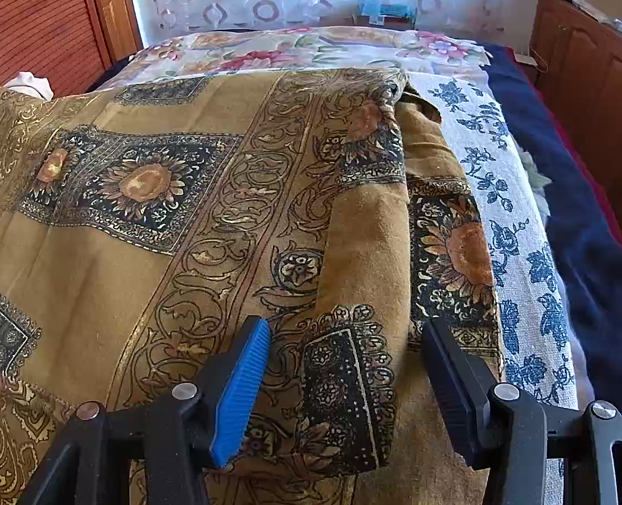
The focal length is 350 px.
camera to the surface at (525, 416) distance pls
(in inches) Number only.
2.3
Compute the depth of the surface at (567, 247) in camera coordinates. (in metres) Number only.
0.486
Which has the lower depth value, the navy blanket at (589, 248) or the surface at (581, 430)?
surface at (581, 430)
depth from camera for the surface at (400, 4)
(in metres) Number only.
1.436
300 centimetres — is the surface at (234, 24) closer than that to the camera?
Yes.
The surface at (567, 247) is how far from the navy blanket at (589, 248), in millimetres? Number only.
48
